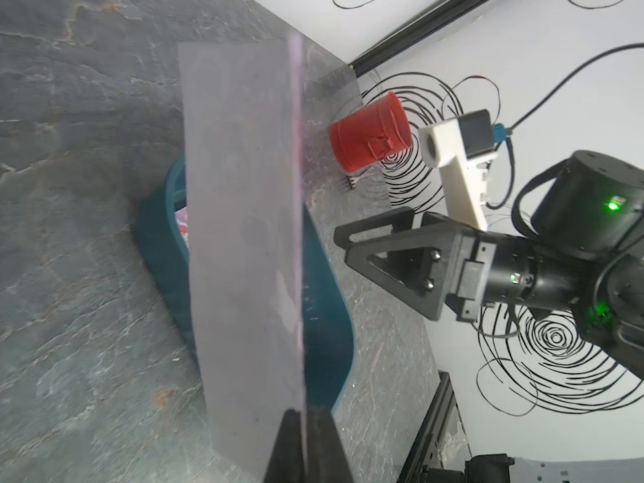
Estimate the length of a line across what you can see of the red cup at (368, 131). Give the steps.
True span ≈ 8.9 cm
Edges: (359, 109), (381, 160)
Span in pixels = √((381 − 359)² + (160 − 109)²) = 56 px
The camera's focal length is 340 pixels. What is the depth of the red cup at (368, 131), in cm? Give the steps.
Distance = focal length × true span ÷ span in pixels = 340 × 8.9 ÷ 56 = 54.0 cm
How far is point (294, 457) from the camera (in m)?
0.07
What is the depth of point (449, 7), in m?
0.71
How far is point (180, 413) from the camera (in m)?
0.26
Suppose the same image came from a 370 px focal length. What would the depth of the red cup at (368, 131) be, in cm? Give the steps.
Distance = focal length × true span ÷ span in pixels = 370 × 8.9 ÷ 56 = 58.8 cm
